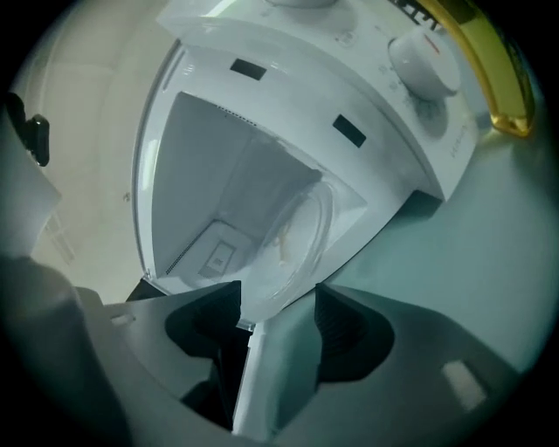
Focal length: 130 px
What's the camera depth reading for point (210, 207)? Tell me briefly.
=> Estimated at 0.335 m.
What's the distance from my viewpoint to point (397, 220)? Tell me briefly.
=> Around 0.105 m.
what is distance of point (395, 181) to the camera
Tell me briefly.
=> Estimated at 0.082 m.
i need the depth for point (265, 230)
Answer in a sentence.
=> It's about 0.416 m away.
